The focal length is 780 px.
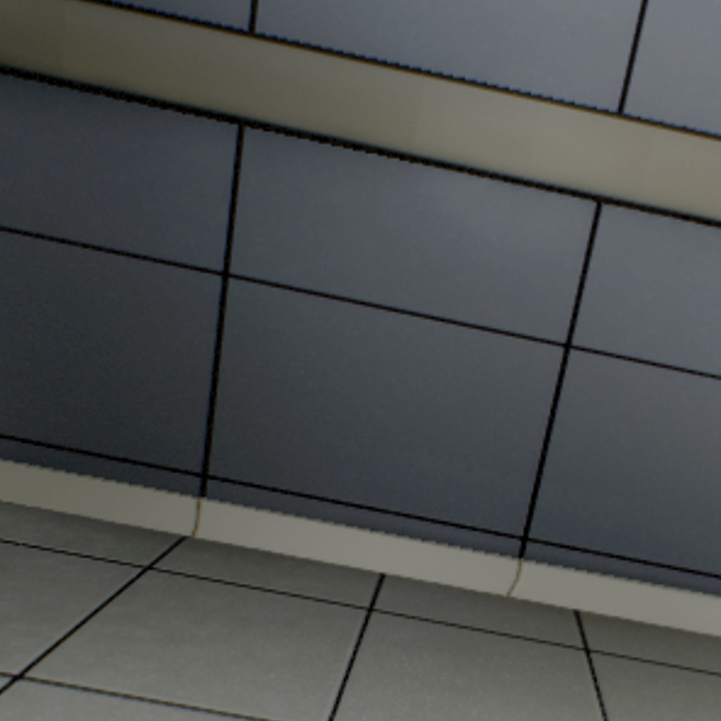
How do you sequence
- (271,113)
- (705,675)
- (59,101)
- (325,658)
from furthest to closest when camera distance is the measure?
(59,101) > (271,113) > (705,675) > (325,658)

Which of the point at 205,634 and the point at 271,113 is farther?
the point at 271,113

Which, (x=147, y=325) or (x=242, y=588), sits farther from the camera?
(x=147, y=325)

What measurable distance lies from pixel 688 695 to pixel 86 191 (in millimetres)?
1743

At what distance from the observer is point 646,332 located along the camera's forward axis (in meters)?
1.80

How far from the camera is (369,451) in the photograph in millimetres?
1931

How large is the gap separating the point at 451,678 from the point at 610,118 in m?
1.22

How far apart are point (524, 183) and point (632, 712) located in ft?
3.74

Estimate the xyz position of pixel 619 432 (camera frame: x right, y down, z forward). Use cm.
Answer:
(64, 18, 183)

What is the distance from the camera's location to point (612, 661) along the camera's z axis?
159cm

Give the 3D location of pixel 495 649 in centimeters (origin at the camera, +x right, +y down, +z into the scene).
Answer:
(29, 62, 158)

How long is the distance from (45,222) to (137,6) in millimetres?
510

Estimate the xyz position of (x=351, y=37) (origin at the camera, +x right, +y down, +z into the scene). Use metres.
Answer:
(0.00, -0.67, 1.85)

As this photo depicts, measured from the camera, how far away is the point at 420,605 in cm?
176

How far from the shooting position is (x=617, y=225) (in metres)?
1.79

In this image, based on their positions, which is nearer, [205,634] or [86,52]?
[205,634]

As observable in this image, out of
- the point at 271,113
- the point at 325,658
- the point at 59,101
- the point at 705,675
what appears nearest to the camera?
the point at 325,658

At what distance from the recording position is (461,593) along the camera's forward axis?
1866mm

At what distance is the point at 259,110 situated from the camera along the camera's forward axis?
1841 mm

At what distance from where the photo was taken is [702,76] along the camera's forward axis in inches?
68.4

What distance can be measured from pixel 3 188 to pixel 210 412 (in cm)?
66

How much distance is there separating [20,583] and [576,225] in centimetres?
140

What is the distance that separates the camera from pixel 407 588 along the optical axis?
1.85m
